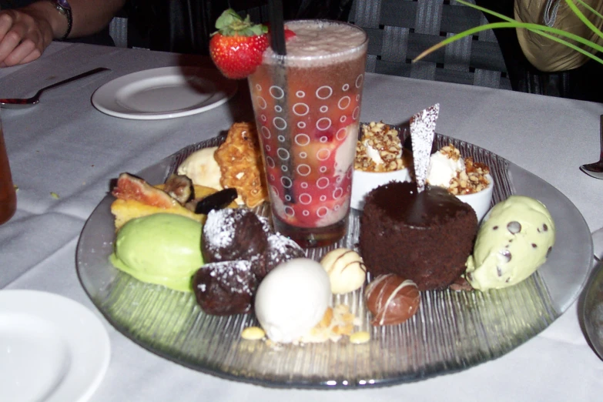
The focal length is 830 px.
Question: What's the distance from my viewpoint to the pink smoothie drink at x=310, y=126? (Unit: cm)
Answer: 55.4 cm

Question: Okay, the glass dessert platter at x=346, y=361 versus the small white plate at x=163, y=92: which one's closer to the camera?
Answer: The glass dessert platter

Question: Before I do anything, I need to know how wide the green ice cream scoop at x=160, y=249 is. (Unit: cm)
Answer: 5.9 cm

Question: From this photo, how wide is the pink smoothie drink at x=310, y=126? (Unit: cm)
Answer: 6.8 cm

Question: how long the pink smoothie drink at x=310, y=126 in real life
(Unit: cm)
Answer: 15.3 cm

Question: In the real world, how long is the small white plate at x=163, y=92? (Unit: cm)
Answer: 15.2 cm

